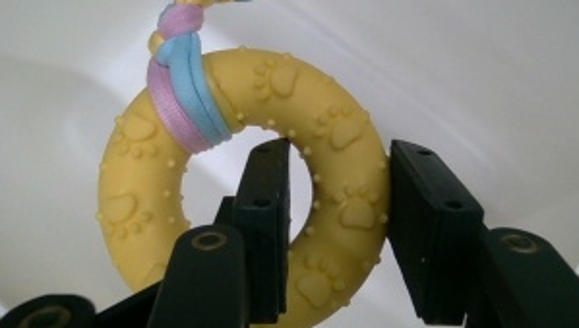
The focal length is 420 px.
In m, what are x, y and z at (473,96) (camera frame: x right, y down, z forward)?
(0.100, -0.037, 0.224)

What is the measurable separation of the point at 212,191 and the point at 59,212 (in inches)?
3.30

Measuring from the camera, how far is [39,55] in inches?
8.44

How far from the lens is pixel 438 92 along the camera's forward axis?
238mm

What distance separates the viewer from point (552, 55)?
17.2 centimetres

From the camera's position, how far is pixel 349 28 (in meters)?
0.247

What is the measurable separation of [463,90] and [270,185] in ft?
0.588

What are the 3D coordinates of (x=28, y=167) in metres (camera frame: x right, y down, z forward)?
(-0.142, 0.002, 0.232)

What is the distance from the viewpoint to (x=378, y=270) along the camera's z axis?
23.7cm

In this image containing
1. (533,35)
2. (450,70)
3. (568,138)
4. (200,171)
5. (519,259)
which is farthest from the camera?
(200,171)

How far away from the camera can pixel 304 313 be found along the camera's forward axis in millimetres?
94

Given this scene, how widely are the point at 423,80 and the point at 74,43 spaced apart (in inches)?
7.60

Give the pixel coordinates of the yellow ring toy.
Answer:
[188,210]

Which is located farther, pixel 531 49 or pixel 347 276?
pixel 531 49

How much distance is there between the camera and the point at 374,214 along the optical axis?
0.095 metres

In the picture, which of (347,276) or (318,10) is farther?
(318,10)

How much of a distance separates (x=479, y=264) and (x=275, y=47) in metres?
0.210

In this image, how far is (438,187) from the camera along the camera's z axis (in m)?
0.081
